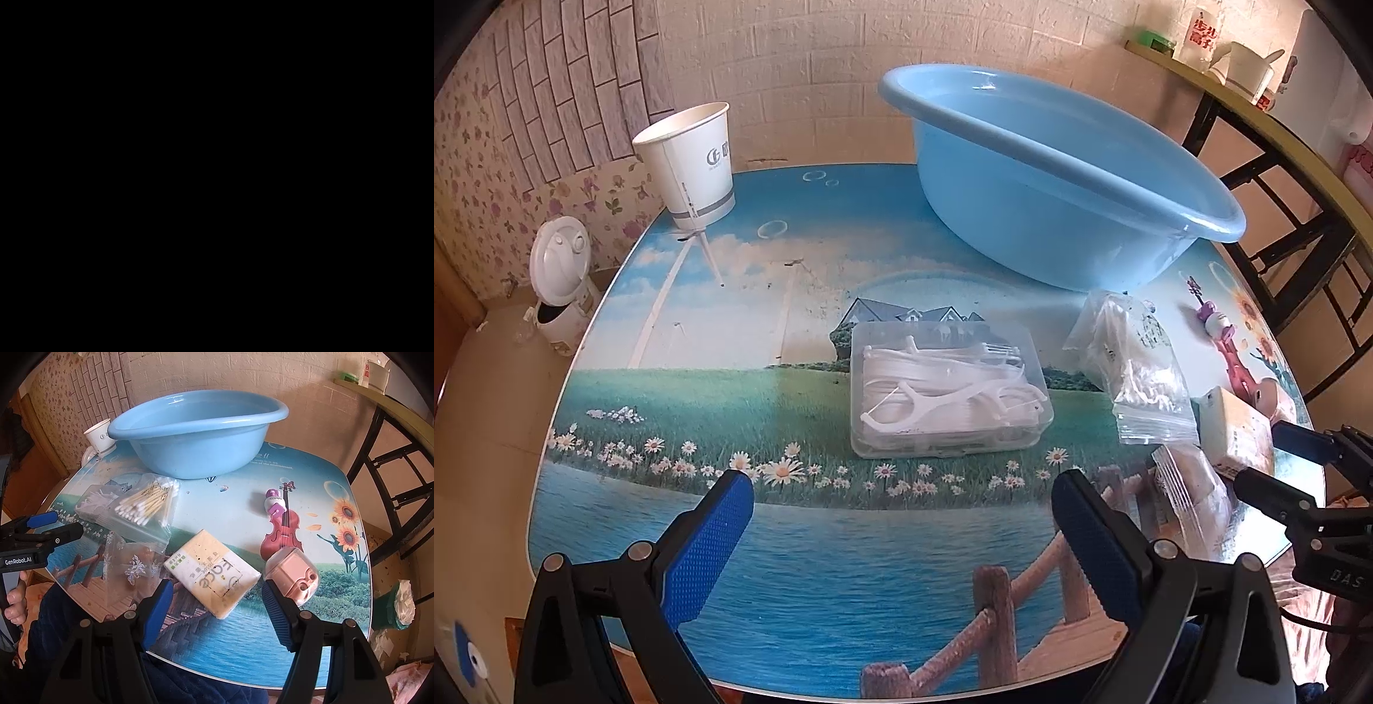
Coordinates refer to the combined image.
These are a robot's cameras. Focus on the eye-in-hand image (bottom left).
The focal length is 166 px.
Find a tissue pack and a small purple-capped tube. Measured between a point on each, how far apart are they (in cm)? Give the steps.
Tissue pack: pixel (212, 571), depth ≈ 12.2 cm
Small purple-capped tube: pixel (275, 504), depth ≈ 15.9 cm
Gap across the image ≈ 8.6 cm
Depth gap = 15.9 − 12.2 = 3.7 cm
Straight-line distance = √(gap across the image² + depth gap²) = √(8.6² + 3.7²) = 9.4 cm
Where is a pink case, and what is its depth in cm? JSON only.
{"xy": [295, 574], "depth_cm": 11.4}
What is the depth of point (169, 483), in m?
0.178
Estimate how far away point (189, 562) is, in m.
0.127
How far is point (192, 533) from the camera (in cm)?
16.8
